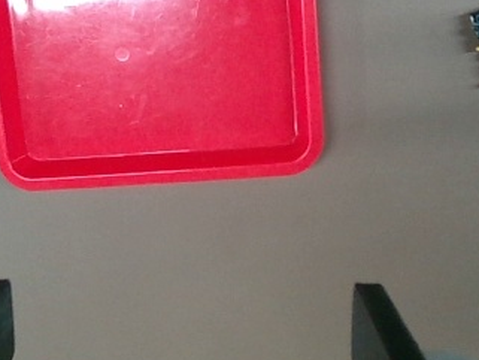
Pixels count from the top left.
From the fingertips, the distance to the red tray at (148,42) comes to 44.9 cm.
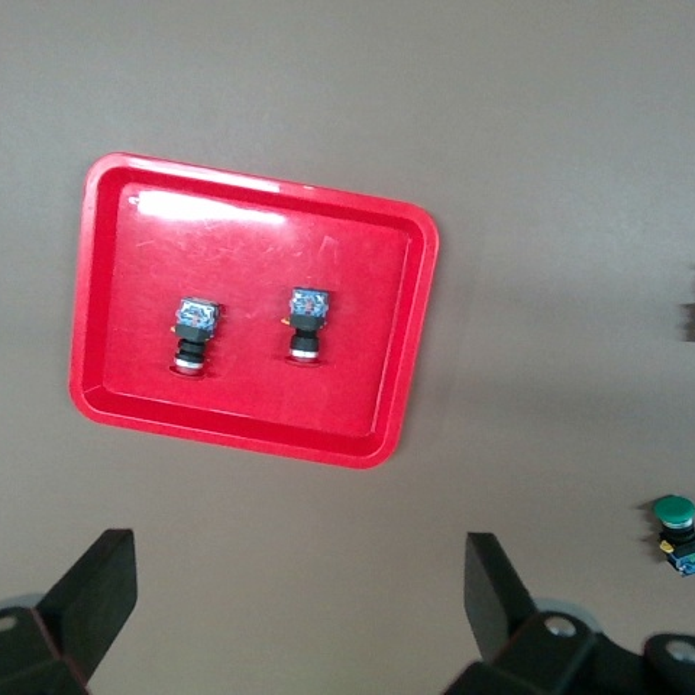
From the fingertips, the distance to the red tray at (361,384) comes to 42.1 cm.
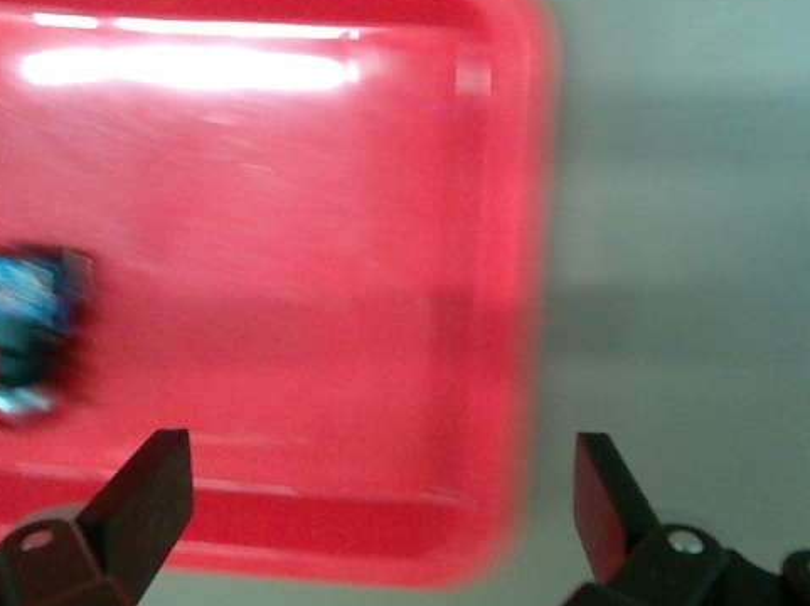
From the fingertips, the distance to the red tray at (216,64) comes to 18.5 cm.
